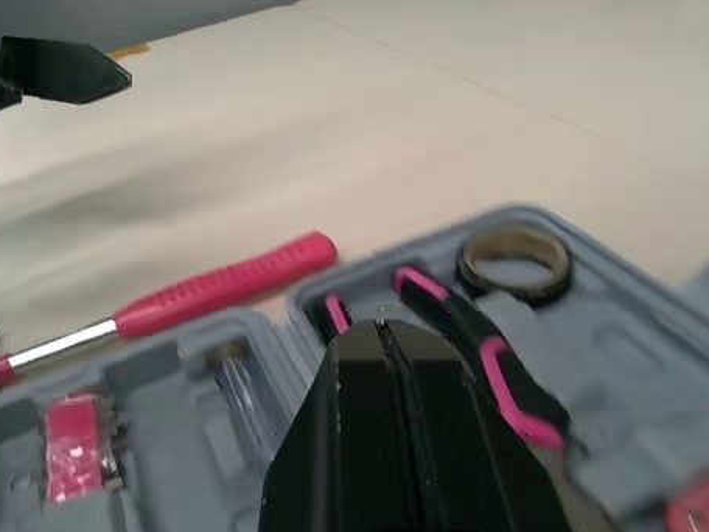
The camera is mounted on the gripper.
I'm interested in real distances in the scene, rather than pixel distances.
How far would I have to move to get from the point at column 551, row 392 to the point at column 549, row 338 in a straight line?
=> about 2.5 cm
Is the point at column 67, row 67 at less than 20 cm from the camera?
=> no
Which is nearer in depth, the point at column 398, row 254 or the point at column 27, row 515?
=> the point at column 27, row 515
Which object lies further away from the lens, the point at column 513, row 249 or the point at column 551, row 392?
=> the point at column 513, row 249
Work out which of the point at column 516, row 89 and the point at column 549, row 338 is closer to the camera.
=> the point at column 549, row 338
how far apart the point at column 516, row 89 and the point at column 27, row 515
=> about 37.9 cm
